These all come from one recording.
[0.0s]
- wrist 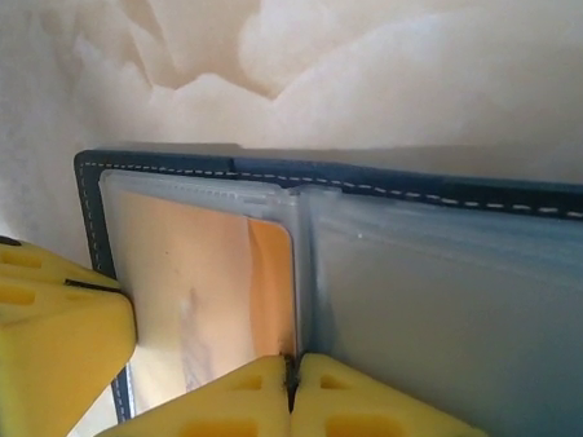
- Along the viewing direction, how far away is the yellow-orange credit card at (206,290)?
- 10.6 centimetres
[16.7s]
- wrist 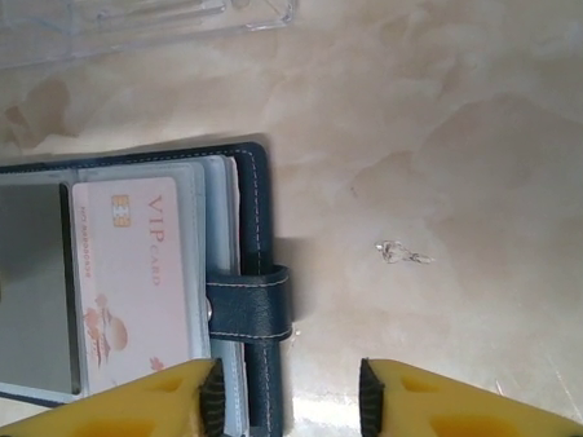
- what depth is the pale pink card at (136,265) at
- 18.3 centimetres
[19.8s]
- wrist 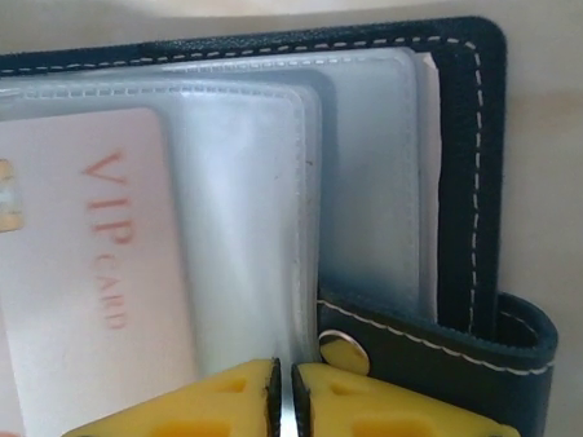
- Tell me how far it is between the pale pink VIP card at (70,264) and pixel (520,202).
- 7.9 centimetres
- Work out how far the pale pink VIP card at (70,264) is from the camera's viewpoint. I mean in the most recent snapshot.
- 9.5 centimetres
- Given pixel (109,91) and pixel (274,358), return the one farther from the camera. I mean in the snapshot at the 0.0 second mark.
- Pixel (109,91)
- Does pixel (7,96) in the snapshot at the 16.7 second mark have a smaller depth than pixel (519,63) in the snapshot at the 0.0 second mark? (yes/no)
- No
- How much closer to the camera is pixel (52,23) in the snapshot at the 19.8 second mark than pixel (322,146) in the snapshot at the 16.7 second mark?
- 6.6 centimetres
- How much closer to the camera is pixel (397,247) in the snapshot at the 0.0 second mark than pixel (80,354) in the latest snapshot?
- 2.4 centimetres
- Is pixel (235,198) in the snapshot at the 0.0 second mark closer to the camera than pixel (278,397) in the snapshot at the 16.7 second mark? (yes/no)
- Yes
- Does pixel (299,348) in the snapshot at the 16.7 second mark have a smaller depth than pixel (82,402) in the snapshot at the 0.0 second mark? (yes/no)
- No
